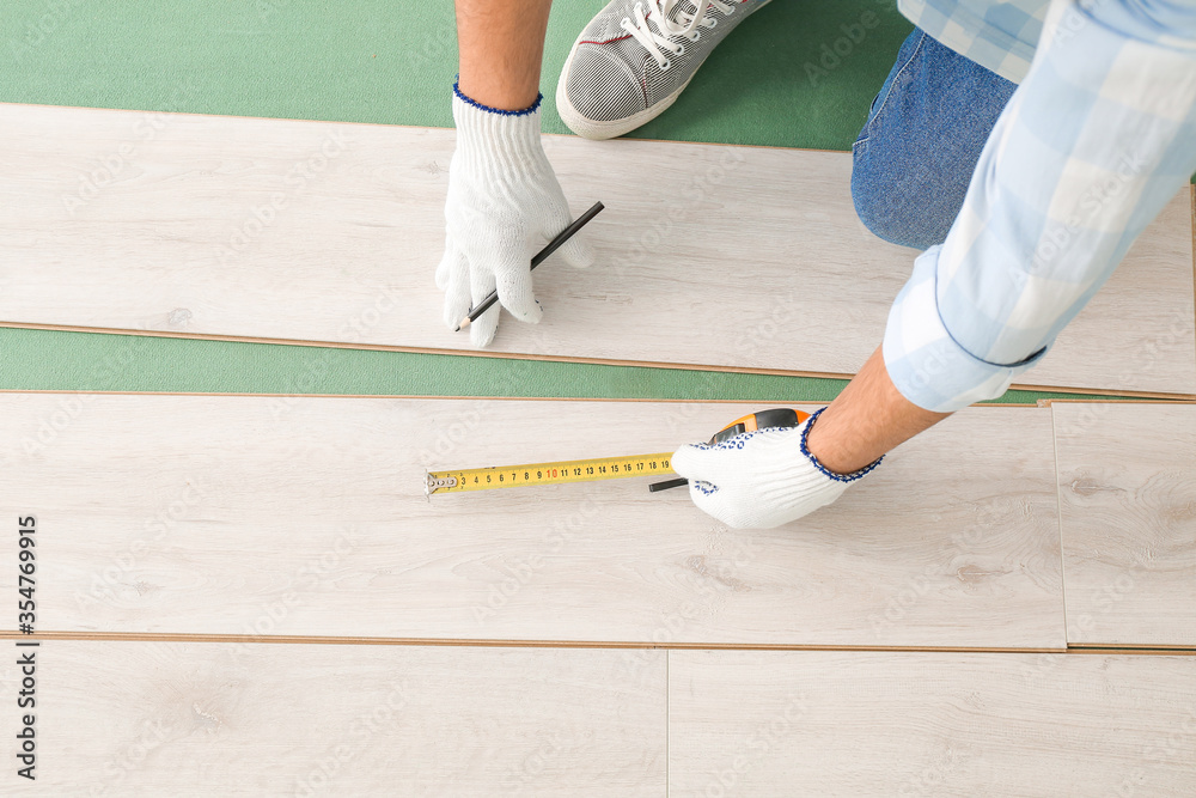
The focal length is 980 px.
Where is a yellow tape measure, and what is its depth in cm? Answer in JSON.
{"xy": [551, 474], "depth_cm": 75.5}
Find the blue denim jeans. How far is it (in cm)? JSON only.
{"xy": [923, 142], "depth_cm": 74.6}
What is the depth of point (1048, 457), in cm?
78.7
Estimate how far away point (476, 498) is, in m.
0.76
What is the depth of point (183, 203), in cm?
80.3
